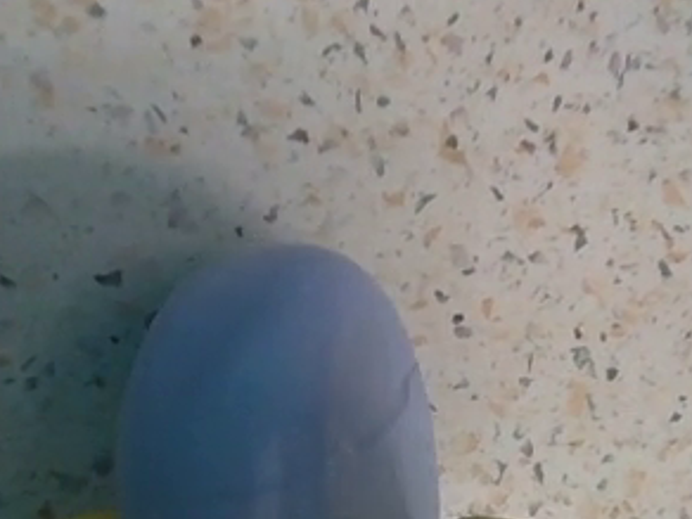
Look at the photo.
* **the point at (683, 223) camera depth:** 149 millimeters
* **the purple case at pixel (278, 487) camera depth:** 75 millimeters
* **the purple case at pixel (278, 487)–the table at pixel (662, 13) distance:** 108 millimeters
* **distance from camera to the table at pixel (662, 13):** 148 millimeters
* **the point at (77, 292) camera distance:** 109 millimeters
